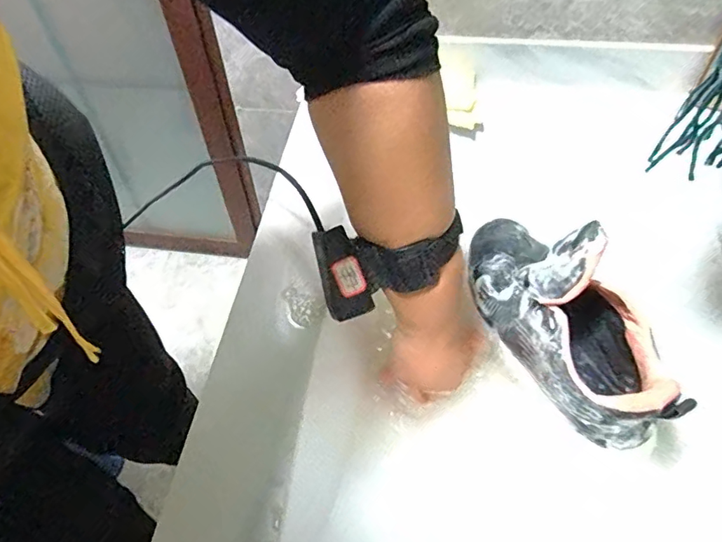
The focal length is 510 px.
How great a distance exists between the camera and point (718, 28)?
1.725ft

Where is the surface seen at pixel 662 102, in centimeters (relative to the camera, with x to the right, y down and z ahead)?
(32.5, -18.3, 56.5)

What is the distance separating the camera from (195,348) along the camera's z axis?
1319mm

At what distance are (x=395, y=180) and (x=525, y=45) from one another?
0.336 metres

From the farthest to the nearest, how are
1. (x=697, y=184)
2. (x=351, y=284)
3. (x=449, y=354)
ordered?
(x=697, y=184) → (x=449, y=354) → (x=351, y=284)

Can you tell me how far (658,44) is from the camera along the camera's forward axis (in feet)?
1.766

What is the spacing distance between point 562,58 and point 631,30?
0.220 ft

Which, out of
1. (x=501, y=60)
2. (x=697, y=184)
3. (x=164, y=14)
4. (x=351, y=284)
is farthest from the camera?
(x=164, y=14)

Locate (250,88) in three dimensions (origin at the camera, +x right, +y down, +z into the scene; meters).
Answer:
(-0.142, -0.235, 0.643)

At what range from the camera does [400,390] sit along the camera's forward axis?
1.483 feet

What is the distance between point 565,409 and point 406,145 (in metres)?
0.260

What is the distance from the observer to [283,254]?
43.3cm

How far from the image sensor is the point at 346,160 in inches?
13.27

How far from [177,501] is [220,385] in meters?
0.083

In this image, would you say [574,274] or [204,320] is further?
[204,320]

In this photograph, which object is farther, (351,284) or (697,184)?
(697,184)

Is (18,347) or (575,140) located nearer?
(18,347)

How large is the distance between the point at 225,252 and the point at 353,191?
1250 mm

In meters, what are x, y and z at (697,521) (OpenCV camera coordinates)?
(0.293, 0.219, 0.458)

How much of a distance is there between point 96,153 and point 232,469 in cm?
28.4

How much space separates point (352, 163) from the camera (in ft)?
1.099

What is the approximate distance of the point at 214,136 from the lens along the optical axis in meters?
1.130

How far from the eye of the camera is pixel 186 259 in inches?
58.08
